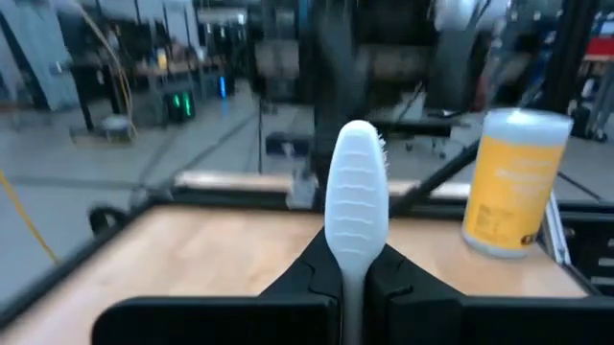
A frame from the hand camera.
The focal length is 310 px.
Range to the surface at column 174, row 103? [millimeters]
Depth: 4556 millimeters.
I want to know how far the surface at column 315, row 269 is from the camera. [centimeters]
Estimated at 6.9 centimeters.
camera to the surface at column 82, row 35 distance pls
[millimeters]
Depth: 3834 millimeters.
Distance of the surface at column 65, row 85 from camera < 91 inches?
No
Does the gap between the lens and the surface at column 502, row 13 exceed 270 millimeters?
No
